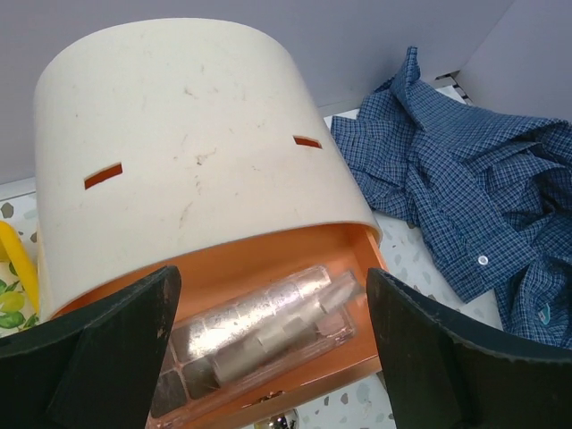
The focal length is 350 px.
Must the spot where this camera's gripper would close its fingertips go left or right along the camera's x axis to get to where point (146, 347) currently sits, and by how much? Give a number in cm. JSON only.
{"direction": "left", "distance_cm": 3.9}

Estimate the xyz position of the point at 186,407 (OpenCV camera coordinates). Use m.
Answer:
(-0.050, 0.090, 0.164)

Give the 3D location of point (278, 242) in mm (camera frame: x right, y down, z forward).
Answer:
(-9, 17, 242)

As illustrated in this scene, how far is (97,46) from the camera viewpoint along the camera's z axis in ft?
0.687

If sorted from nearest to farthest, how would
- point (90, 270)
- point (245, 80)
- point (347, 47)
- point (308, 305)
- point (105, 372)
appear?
point (105, 372) → point (90, 270) → point (308, 305) → point (245, 80) → point (347, 47)

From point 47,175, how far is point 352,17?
387mm

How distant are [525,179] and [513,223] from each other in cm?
7.9

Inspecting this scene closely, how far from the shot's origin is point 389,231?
0.483 m

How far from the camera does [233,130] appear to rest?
19.1 cm

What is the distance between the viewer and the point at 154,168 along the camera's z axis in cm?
17.3

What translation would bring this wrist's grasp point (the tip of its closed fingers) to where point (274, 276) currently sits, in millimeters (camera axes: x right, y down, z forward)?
(-3, 15, 84)

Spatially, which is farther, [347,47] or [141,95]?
[347,47]

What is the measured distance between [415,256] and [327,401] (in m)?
0.219

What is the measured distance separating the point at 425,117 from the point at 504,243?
0.760 feet

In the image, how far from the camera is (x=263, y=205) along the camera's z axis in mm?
173

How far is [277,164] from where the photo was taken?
189mm

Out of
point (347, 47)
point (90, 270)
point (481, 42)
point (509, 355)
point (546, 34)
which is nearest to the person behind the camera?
point (509, 355)

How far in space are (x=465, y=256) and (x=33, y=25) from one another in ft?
1.623

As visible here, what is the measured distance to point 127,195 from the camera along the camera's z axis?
0.168 meters

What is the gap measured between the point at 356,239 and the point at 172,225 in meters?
0.131

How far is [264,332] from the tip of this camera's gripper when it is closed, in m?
0.047

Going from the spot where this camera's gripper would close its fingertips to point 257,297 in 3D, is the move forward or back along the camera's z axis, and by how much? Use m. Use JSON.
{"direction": "forward", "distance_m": 0.044}

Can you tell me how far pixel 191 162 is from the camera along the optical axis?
0.578 ft

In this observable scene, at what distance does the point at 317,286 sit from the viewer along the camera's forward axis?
0.656 feet

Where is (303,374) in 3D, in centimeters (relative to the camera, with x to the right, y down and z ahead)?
(0.6, 8.1, 17.7)

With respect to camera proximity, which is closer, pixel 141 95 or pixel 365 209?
pixel 141 95

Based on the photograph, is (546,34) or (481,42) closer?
(546,34)
